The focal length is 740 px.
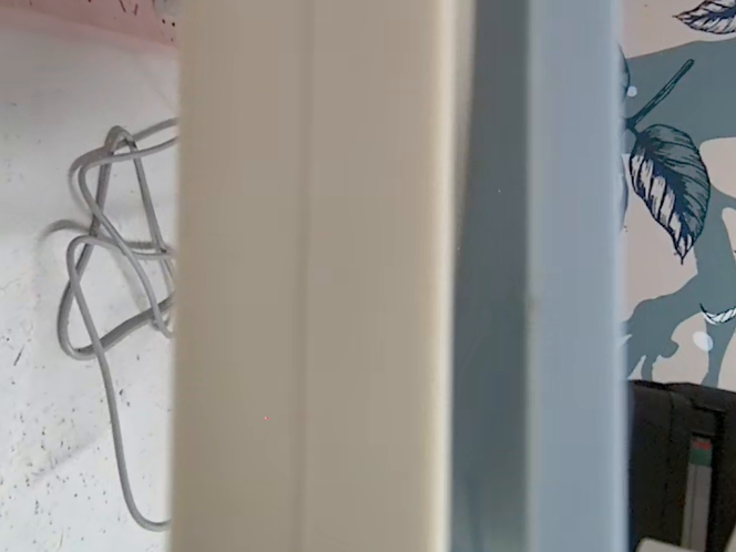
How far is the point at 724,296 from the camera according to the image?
0.813 m

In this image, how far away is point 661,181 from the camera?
2.638ft

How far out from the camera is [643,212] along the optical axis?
0.815m

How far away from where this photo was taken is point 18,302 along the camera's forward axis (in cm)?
35.0

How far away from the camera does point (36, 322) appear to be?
1.189 ft

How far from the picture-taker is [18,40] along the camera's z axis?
1.175ft

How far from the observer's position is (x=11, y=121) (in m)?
0.351

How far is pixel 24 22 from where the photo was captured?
14.06 inches

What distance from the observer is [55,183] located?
38.1 cm
